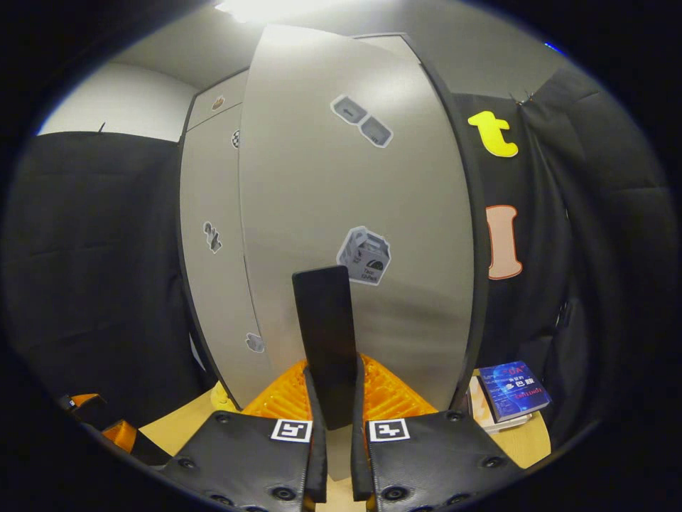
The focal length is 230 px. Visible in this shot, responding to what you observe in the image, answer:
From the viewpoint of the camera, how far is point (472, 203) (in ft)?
0.396

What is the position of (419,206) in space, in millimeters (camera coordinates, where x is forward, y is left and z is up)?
(129, -47, 33)

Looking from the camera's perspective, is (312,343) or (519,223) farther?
(519,223)

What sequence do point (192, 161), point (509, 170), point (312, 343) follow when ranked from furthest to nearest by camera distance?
1. point (509, 170)
2. point (192, 161)
3. point (312, 343)

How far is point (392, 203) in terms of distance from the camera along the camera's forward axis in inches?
5.15

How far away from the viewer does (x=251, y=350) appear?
167mm

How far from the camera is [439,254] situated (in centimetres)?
13.1

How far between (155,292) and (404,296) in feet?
1.692

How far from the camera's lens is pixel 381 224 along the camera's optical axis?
13.3cm

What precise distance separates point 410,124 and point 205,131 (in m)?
0.176

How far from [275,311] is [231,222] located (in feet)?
0.269

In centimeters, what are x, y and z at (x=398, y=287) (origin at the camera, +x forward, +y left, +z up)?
(13.7, -3.5, -2.2)

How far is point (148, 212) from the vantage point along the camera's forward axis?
375mm

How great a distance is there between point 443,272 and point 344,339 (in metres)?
0.075

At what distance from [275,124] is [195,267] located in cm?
15.0

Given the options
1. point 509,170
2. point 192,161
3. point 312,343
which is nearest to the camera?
point 312,343

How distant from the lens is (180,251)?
0.595ft

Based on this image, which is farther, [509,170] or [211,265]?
[509,170]

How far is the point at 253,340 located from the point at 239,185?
0.447 ft

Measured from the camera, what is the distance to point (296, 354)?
0.155 m

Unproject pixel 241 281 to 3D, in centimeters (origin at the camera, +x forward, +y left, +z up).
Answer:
(16.1, 7.5, -2.1)

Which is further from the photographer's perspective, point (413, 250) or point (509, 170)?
point (509, 170)

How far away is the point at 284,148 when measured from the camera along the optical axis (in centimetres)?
13.8
